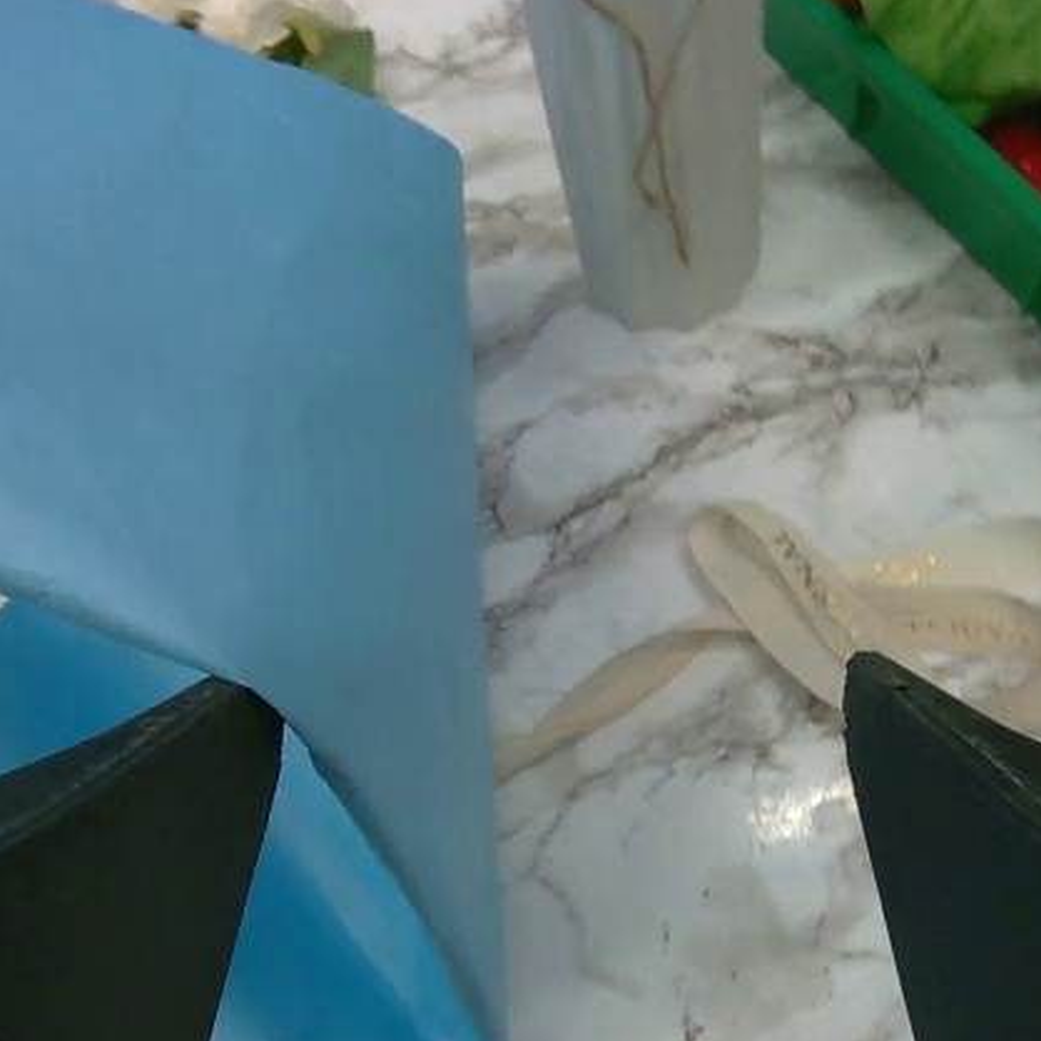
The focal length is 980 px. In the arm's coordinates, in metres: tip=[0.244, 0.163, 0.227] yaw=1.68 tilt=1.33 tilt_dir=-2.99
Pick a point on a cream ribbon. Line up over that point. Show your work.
Cream ribbon: at (818, 611)
Spot straight below the gripper: (682, 881)
Offset right in the image ≈ 0.057 m
Offset up in the image ≈ 0.093 m
Image right, in the arm's axes = (cos(yaw), sin(yaw)) = (cos(1.68), sin(1.68)) = (-0.109, 0.994)
Image up, in the arm's axes = (-sin(yaw), cos(yaw)) = (-0.994, -0.109)
Move = offset right × image right + offset up × image up = 0.057 × (-0.109, 0.994) + 0.093 × (-0.994, -0.109) = (-0.099, 0.047) m
Target = tip + move = (0.244, 0.163) + (-0.099, 0.047) = (0.145, 0.210) m
Length of the move = √((-0.099)² + 0.047²) = 0.110 m
Already lined up (within 0.02 m)? 0.110 ≥ 0.02, so no
